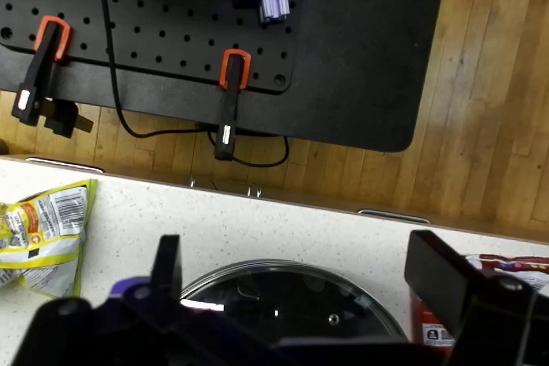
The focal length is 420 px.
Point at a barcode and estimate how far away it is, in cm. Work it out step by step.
Pixel: (69, 199)
Endpoints: (67, 189), (74, 234)
Span in pixels = √((74 − 67)² + (234 − 189)²) = 46 px
True span ≈ 4.2 cm
Depth = focal length × true span / span in pixels = 420 × 4.2 / 46 = 38.3 cm
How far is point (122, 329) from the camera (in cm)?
10.3
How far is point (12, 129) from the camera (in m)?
1.274
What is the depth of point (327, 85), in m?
0.453
